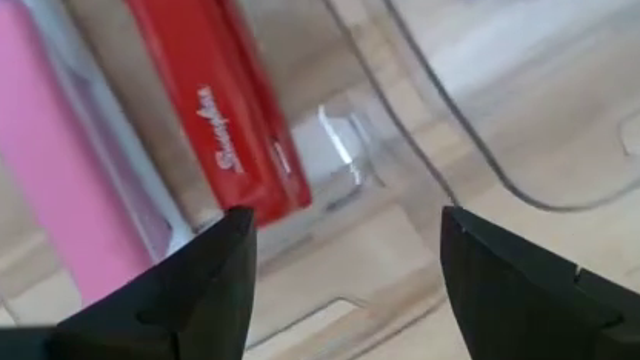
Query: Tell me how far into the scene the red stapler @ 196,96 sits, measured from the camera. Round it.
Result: Roughly 20 centimetres from the viewpoint.
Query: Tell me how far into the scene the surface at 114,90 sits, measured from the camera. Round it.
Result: Roughly 25 centimetres from the viewpoint.
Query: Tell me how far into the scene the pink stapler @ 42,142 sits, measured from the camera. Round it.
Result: Roughly 19 centimetres from the viewpoint.
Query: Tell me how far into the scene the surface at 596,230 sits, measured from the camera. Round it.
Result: Roughly 29 centimetres from the viewpoint.
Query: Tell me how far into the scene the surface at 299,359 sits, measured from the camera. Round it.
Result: Roughly 30 centimetres from the viewpoint.
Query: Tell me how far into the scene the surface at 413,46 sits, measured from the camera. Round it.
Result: Roughly 26 centimetres from the viewpoint.
